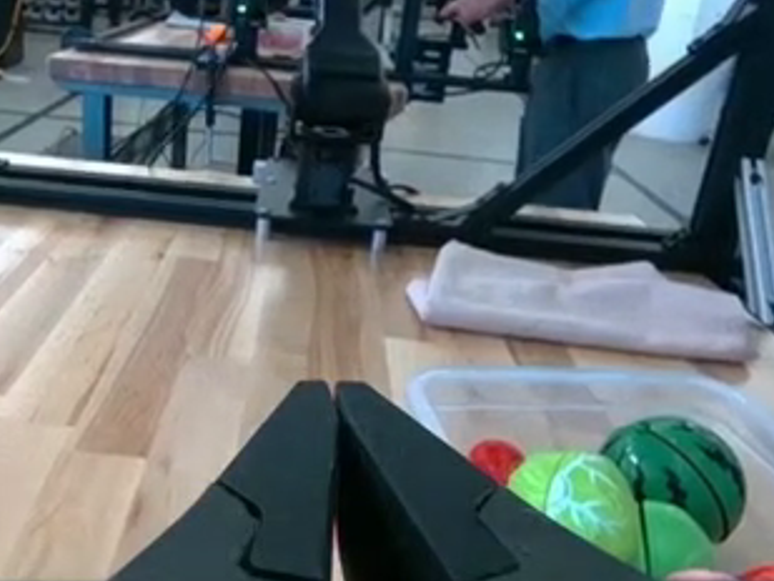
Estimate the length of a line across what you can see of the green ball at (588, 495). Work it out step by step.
Actual size ≈ 4.8 cm
Endpoints: (527, 458), (637, 524)
Size in the image = √((637 - 527)² + (524 - 458)²) = 128 px
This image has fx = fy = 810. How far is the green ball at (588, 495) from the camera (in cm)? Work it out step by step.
Depth = focal length × actual size / size in the image = 810 × 4.8 / 128 = 30.4 cm
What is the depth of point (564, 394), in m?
0.508
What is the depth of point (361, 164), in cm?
77.0
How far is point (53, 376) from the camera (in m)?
0.466
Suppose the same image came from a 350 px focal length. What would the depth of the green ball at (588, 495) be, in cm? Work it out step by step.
Depth = focal length × actual size / size in the image = 350 × 4.8 / 128 = 13.1 cm
